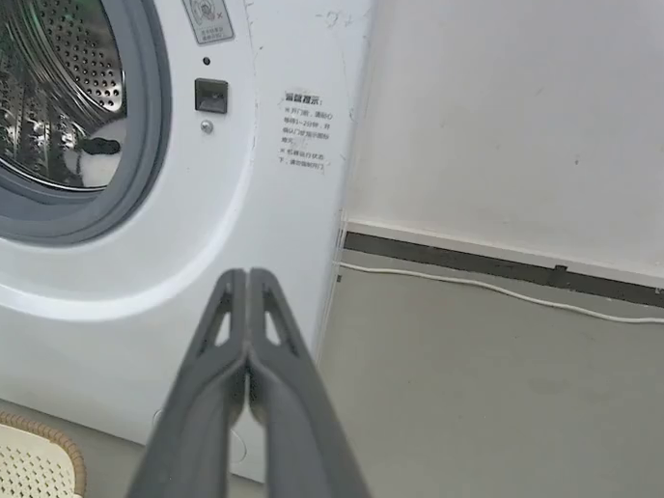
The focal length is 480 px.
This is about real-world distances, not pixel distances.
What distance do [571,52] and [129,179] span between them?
0.669m

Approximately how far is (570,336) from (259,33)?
0.792 meters

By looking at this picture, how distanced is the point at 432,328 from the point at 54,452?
61.1 cm

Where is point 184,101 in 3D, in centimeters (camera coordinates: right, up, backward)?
(-10.1, 10.2, -31.4)

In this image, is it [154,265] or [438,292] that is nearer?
[154,265]

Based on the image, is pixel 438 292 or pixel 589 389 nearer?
pixel 589 389

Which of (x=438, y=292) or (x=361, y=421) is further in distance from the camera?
(x=438, y=292)

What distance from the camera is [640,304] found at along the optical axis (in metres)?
0.944

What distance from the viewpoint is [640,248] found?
90.0 centimetres

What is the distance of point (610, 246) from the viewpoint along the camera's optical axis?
906mm

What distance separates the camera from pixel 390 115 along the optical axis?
83.1cm

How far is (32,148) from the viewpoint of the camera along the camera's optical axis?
0.510 meters

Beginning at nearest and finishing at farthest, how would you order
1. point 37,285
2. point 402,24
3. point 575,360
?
point 37,285 < point 402,24 < point 575,360

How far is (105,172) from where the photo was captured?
1.721 feet

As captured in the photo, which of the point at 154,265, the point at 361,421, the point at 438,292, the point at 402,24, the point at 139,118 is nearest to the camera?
the point at 139,118

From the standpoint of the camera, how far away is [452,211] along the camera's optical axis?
0.915 m

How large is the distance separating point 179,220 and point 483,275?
2.358 ft

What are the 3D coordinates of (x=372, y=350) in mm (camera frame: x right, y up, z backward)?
(61, -164, -789)

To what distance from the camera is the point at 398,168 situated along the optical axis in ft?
2.900

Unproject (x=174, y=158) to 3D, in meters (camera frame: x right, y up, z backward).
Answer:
(-0.117, 0.068, -0.340)

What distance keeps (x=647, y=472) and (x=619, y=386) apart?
141mm

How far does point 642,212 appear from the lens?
0.866m

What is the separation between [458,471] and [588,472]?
0.560 ft
